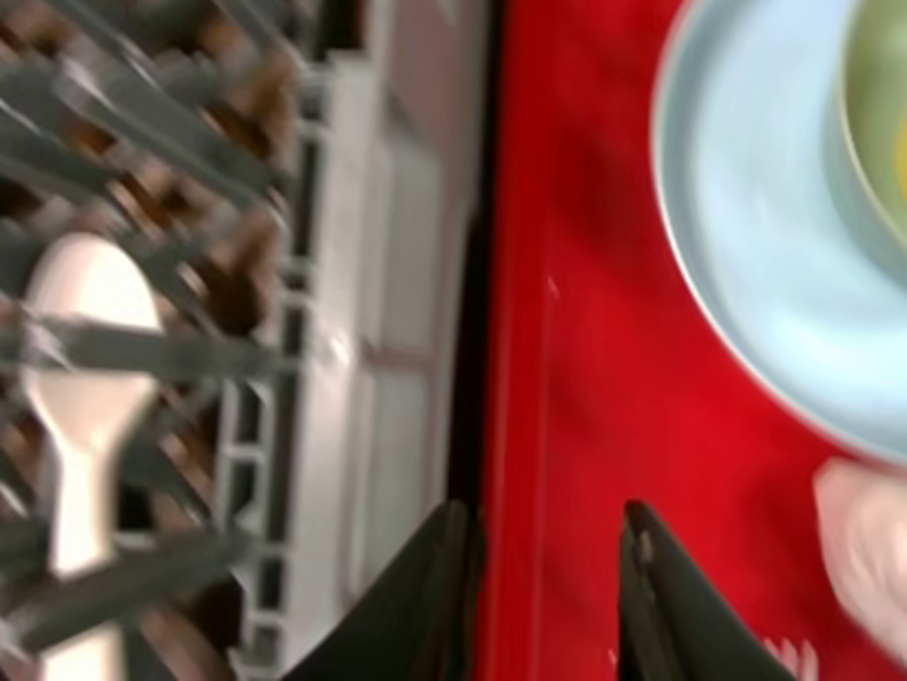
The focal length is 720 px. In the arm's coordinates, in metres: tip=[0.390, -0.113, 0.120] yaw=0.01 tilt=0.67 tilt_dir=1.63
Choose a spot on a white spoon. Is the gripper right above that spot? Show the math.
White spoon: pixel (78, 407)
Going straight down, the gripper lands at: (560, 484)
Offset right in the picture ≈ -0.132 m
Offset up in the picture ≈ 0.020 m
Picture right, in the arm's axes = (cos(yaw), sin(yaw)) = (cos(0.01), sin(0.01)) = (1.000, 0.010)
Picture up, in the arm's axes = (-sin(yaw), cos(yaw)) = (-0.010, 1.000)
Move = offset right × picture right + offset up × picture up = -0.132 × (1.000, 0.010) + 0.020 × (-0.010, 1.000) = (-0.132, 0.019) m
Target = tip + move = (0.390, -0.113) + (-0.132, 0.019) = (0.258, -0.094) m
Distance to move = √((-0.132)² + 0.019²) = 0.133 m
Lined up (within 0.02 m)? 0.133 ≥ 0.02, so no
